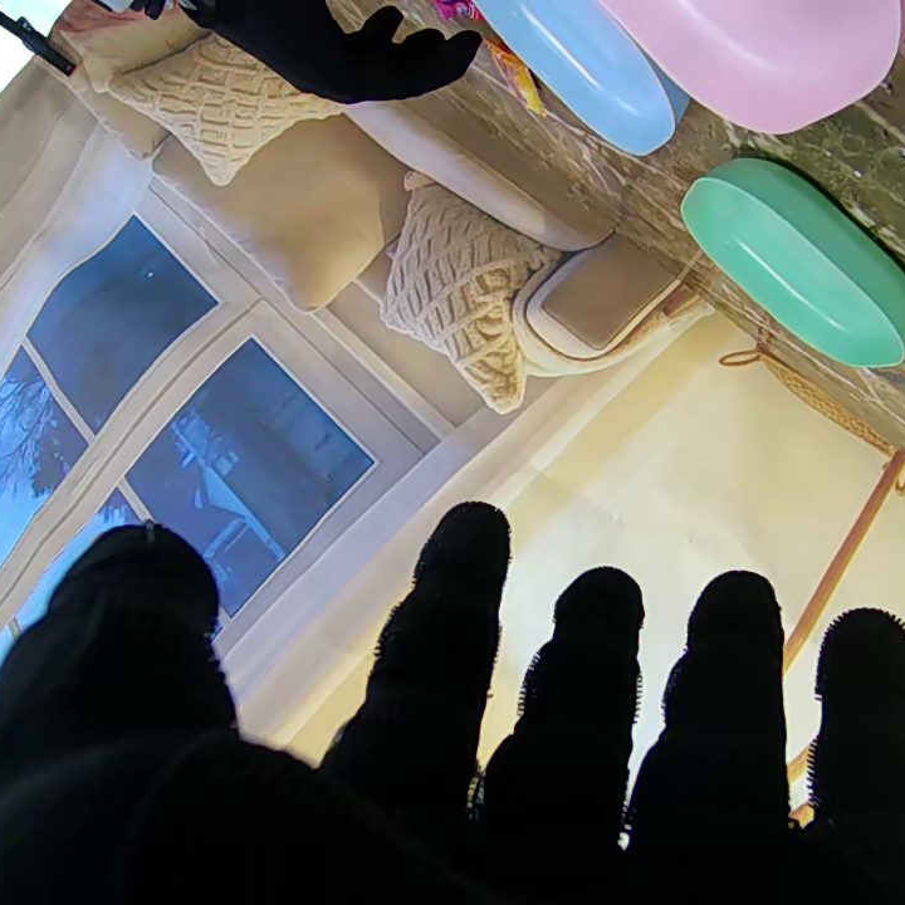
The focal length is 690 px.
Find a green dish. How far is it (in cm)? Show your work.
Position in the image: (802, 259)
Endpoints: (710, 174), (904, 354)
Size in the image = sqrt((904 - 710)**2 + (354 - 174)**2) = 265 px
Actual size ~ 12.2 cm
Distance from the camera = focal length * actual size / size in the image = 690 * 12.2 / 265 = 31.8 cm
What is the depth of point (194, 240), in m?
0.812
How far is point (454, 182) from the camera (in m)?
0.706
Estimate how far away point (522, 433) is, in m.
0.619
